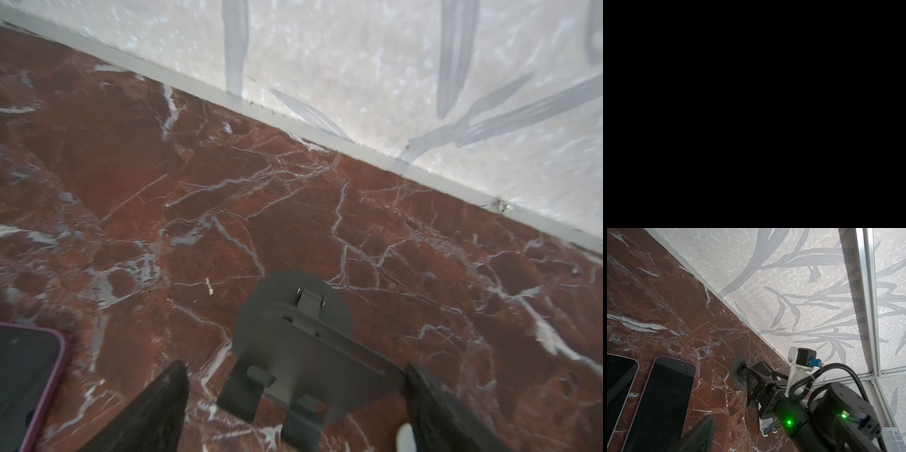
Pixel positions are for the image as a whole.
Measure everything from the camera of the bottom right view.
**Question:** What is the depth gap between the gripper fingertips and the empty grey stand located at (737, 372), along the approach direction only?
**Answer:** 10.1 inches.

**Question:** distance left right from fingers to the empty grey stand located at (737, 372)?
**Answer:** Left 4.0 inches.

